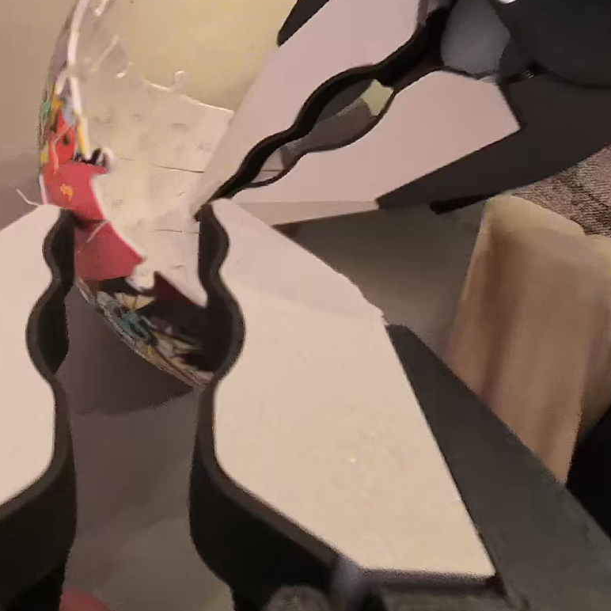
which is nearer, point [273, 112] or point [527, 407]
point [273, 112]
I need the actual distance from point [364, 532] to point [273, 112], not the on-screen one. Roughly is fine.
~15 centimetres
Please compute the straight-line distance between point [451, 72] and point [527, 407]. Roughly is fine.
~16 centimetres
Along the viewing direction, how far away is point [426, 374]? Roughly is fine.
~9 centimetres
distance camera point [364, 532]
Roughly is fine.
~7 centimetres
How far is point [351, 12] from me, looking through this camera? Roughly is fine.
~19 centimetres
